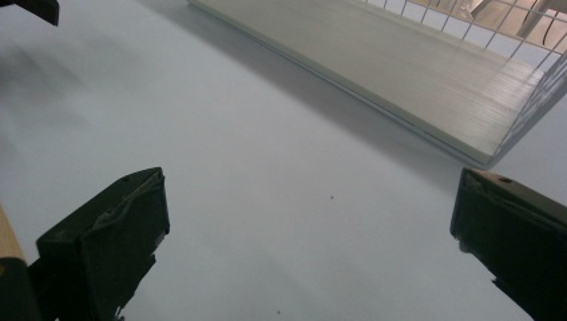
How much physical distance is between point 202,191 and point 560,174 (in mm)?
274

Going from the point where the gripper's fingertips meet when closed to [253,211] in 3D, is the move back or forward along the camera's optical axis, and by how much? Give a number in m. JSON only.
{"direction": "forward", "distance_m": 0.090}

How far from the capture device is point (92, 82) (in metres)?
0.286

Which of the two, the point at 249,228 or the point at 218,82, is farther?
the point at 218,82

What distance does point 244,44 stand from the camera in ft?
1.080

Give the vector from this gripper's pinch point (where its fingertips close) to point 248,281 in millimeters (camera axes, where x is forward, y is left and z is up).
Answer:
(62, 30, -66)

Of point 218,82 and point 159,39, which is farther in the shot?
point 159,39

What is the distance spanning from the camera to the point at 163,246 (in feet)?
0.610

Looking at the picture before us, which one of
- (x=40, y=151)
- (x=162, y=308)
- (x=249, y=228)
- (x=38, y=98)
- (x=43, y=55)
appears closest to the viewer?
(x=162, y=308)

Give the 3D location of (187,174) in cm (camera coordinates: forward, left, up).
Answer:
(22.0, 7.2, -1.1)

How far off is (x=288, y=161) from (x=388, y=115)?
0.103 metres

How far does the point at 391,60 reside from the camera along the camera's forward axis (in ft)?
0.955

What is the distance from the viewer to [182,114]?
26.0 centimetres

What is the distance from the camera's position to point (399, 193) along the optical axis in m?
0.213

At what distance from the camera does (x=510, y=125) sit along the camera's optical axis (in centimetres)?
23.8

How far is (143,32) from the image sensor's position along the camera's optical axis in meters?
0.343

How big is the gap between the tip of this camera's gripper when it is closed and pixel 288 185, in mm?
105

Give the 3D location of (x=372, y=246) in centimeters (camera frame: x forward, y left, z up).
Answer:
(18.8, -5.8, -5.6)

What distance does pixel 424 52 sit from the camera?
0.303 metres

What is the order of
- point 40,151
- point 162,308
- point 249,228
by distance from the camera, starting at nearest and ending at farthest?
point 162,308, point 249,228, point 40,151

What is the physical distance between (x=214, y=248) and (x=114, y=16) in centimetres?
34.4

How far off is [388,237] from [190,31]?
314 mm

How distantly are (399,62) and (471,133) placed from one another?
0.338ft

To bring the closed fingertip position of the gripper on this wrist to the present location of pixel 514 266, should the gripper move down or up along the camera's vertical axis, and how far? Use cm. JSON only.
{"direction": "down", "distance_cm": 1.9}

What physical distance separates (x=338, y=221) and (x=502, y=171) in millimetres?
138

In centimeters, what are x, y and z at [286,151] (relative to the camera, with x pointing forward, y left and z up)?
(23.6, -0.3, 0.7)

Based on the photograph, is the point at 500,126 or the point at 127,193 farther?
the point at 500,126
